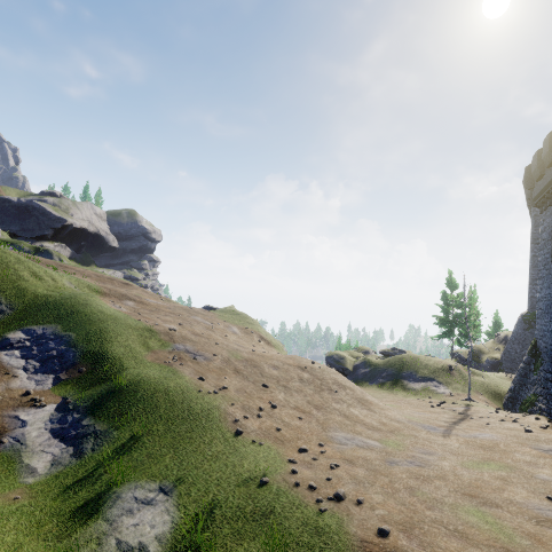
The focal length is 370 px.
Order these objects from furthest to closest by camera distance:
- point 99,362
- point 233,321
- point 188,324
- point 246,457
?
point 233,321, point 188,324, point 99,362, point 246,457

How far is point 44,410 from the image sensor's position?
13.5m

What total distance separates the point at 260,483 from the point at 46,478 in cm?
614

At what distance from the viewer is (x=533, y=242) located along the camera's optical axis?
144ft

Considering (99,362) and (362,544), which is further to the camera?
(99,362)

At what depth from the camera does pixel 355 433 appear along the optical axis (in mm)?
14600

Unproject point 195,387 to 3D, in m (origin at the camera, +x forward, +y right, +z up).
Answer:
(15.34, -3.40, -4.78)

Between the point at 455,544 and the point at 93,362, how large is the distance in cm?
1550

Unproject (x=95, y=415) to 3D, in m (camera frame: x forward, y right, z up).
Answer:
(13.18, -6.51, -5.09)

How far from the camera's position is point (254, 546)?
804 centimetres

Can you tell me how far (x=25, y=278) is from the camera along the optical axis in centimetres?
2371

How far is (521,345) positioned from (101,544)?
1861 inches

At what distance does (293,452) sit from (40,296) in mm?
18758

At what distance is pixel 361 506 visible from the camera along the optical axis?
9.06 meters

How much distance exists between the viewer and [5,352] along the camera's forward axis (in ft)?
56.5

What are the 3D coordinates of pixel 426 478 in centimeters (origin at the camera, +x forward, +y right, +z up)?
(1096, 471, -634)

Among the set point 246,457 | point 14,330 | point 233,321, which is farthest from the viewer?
point 233,321

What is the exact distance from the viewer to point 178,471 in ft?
35.0

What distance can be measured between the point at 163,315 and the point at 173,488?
17.1 meters

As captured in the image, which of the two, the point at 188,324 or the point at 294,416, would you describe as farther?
the point at 188,324

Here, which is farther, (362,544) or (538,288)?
(538,288)

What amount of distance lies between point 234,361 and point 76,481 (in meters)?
10.1

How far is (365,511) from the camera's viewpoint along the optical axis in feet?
29.1
